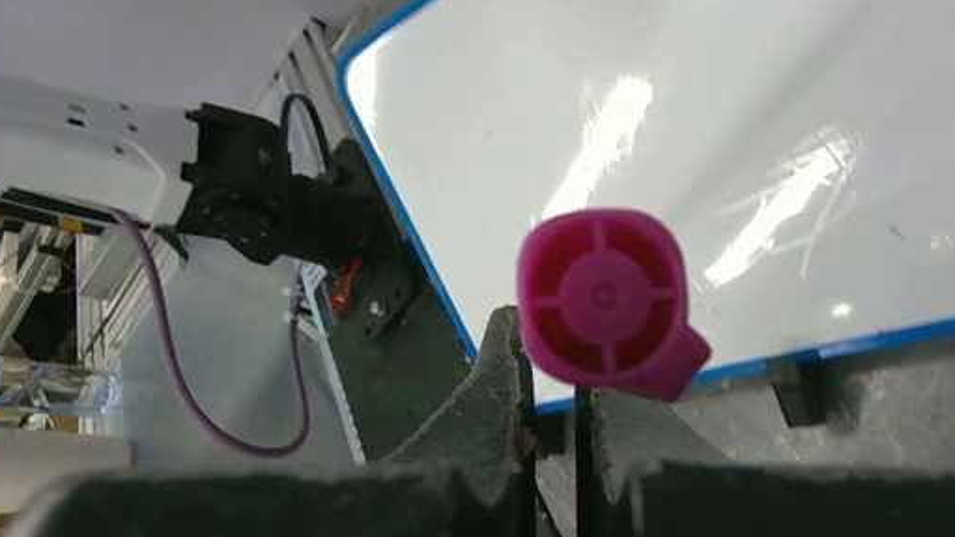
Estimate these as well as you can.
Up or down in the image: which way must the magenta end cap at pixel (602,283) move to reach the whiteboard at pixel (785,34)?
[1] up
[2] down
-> 1
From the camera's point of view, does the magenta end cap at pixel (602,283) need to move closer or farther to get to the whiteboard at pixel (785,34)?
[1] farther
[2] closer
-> 1
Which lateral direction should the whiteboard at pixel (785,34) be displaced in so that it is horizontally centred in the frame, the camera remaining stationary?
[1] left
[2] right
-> 1
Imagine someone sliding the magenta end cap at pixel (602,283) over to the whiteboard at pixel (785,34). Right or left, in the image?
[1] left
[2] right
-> 2
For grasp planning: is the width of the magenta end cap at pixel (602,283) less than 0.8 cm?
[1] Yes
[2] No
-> 2
